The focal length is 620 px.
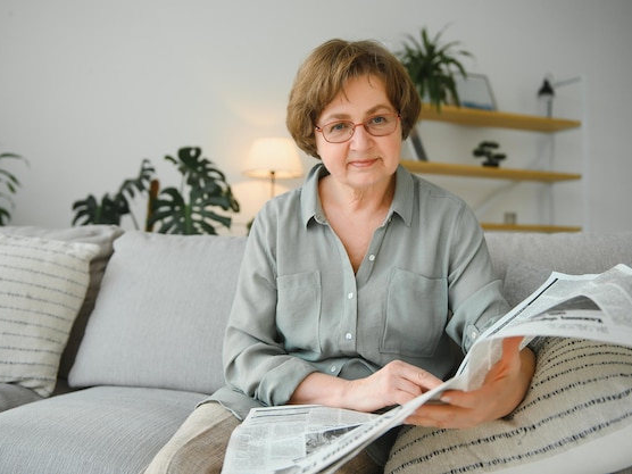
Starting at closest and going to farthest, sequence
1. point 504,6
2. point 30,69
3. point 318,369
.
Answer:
point 318,369 → point 30,69 → point 504,6

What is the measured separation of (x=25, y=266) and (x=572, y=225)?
13.2 feet

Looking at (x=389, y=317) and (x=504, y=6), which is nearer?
(x=389, y=317)

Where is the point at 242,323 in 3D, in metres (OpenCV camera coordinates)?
(-0.14, 0.16, 1.15)

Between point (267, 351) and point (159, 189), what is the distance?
2.60 meters

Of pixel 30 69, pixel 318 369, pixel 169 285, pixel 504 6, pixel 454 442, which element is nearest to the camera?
pixel 454 442

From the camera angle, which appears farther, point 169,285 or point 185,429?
point 169,285

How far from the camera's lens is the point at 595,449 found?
809 mm

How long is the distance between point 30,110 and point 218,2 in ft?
4.18

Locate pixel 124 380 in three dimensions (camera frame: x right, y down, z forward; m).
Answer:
(-0.49, 0.36, 1.56)

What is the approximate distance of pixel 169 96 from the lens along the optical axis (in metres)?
3.64

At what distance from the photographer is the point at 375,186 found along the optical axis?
1.23 meters

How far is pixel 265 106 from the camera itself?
385cm

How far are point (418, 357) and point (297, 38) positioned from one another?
3.15 m

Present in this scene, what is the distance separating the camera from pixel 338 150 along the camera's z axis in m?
1.16

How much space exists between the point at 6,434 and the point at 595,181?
448cm

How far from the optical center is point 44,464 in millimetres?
1113

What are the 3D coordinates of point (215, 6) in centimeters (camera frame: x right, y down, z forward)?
(-61, -140, 374)

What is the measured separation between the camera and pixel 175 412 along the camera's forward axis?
4.36 ft

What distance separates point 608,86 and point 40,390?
181 inches

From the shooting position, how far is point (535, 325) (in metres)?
0.70

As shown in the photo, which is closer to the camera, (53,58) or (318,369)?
(318,369)

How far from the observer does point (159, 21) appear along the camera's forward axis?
363 centimetres
